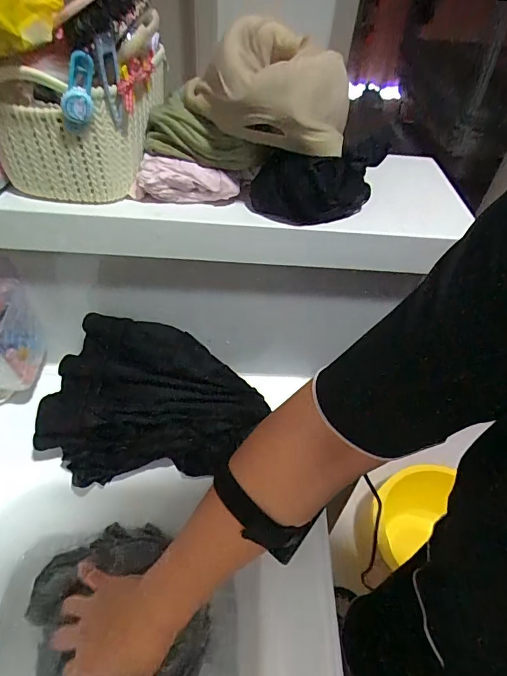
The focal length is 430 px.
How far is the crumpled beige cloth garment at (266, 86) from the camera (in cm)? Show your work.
Edge pixels: (184, 86), (341, 153)
Actual span ≈ 14.0 cm
Span in pixels = √((341 - 184)² + (153 - 86)²) = 171 px
Depth = focal length · actual span / span in pixels = 430 · 14.0 / 171 = 35.2 cm
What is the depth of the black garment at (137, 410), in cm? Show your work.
Edge pixels: (38, 406), (270, 407)
Actual span ≈ 25.7 cm
Span in pixels = √((270 - 38)² + (407 - 406)²) = 232 px
Depth = focal length · actual span / span in pixels = 430 · 25.7 / 232 = 47.6 cm
